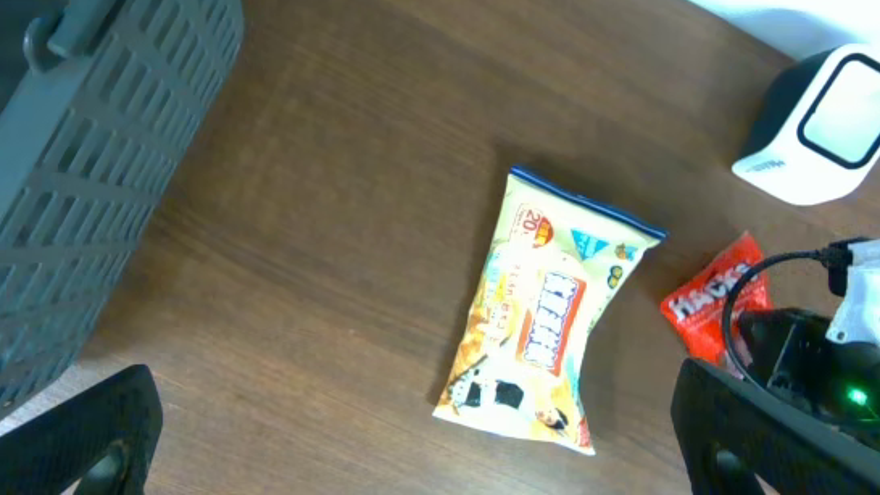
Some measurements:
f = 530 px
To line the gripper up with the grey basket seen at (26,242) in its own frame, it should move 178mm left and 46mm down.
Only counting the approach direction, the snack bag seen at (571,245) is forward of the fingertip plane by 304mm.
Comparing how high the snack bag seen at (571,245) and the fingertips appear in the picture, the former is higher.
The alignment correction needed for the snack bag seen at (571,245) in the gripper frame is 124mm right and 148mm down.
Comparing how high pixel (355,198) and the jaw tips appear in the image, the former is higher.
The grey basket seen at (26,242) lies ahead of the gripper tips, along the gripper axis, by 132mm.
